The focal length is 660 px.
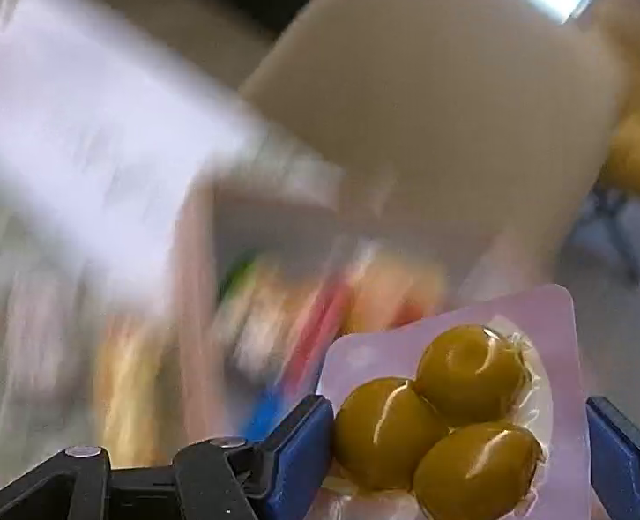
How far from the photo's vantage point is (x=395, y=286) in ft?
1.124

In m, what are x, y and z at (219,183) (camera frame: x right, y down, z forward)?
(-0.054, -0.040, 0.345)

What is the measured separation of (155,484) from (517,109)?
65.8 centimetres

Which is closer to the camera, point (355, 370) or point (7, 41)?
point (355, 370)

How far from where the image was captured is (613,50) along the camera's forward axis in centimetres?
186.1

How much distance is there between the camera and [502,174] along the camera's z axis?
692mm

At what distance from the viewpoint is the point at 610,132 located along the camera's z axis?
0.656 m

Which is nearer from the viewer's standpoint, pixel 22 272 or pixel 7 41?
pixel 22 272

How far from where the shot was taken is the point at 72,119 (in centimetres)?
41.7

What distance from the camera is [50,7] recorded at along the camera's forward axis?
48.8 centimetres

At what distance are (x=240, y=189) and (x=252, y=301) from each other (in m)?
0.062

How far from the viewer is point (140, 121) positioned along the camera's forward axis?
44.0 centimetres

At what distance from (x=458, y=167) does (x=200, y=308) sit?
0.500m

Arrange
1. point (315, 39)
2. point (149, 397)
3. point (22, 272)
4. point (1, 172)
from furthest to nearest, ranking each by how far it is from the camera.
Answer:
point (315, 39), point (1, 172), point (22, 272), point (149, 397)

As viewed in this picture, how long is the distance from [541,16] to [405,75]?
168 mm

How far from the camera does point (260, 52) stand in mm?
2184

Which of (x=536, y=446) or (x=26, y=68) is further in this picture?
(x=26, y=68)

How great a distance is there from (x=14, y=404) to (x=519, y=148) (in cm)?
57.0

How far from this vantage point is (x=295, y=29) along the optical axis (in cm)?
76.0

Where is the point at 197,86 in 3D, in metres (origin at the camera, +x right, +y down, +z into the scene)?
(-0.096, -0.129, 0.484)

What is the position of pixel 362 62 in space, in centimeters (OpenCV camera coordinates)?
(4.4, -22.7, 73.6)

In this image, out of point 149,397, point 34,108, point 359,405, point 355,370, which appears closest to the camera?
point 359,405

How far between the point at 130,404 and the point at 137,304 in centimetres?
8.3
